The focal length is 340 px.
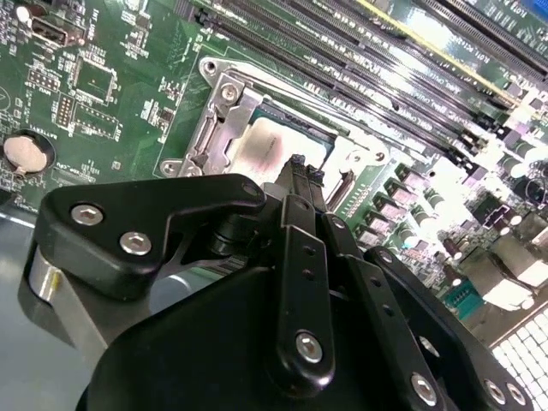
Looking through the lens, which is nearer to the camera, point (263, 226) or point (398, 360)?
point (398, 360)

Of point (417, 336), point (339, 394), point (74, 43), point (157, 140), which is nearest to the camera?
point (339, 394)

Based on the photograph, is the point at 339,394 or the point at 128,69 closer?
the point at 339,394

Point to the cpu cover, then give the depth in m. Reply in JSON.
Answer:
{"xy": [214, 127], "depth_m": 0.161}

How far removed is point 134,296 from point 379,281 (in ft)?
0.205

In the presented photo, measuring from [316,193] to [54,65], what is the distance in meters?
0.131

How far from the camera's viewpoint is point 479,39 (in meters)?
0.142

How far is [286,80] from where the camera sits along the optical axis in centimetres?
15.3

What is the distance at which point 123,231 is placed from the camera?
0.238 ft

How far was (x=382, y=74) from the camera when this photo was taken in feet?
0.499

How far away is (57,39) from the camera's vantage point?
13.5 centimetres

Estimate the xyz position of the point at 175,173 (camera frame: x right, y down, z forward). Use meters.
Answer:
(-0.051, -0.016, 0.178)

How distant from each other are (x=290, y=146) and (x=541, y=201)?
12.9 centimetres

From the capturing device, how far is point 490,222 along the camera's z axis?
0.184 metres

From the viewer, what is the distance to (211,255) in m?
0.106

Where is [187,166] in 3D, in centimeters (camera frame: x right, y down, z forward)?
(-4.3, -1.9, 17.2)

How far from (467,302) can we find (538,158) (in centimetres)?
9.8

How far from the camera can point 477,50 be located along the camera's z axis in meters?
0.148
